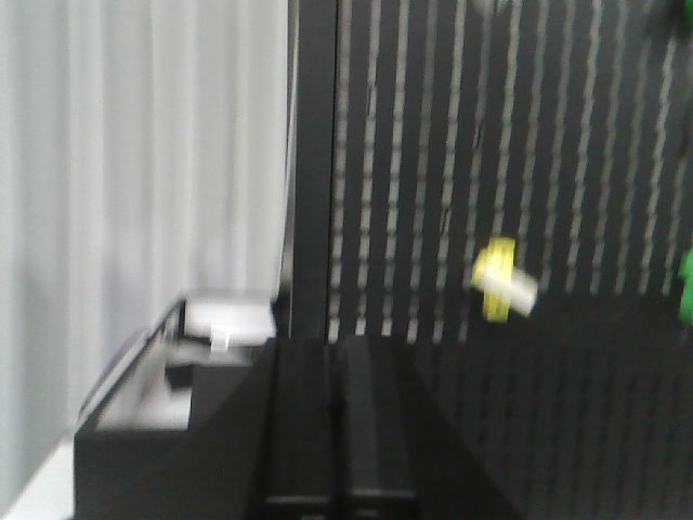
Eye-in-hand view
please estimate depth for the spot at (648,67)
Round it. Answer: Around 0.32 metres.
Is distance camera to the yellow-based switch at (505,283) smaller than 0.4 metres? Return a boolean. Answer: True
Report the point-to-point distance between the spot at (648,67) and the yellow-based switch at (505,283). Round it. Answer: Best guess: 0.15 metres.
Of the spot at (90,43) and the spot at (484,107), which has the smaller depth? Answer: Looks like the spot at (484,107).
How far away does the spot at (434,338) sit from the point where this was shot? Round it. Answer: About 0.32 metres.
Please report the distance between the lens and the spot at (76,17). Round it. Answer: 0.95 metres, roughly.
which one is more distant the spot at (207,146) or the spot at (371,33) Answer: My answer is the spot at (207,146).
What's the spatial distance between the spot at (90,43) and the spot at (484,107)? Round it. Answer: That's roughly 0.89 metres.
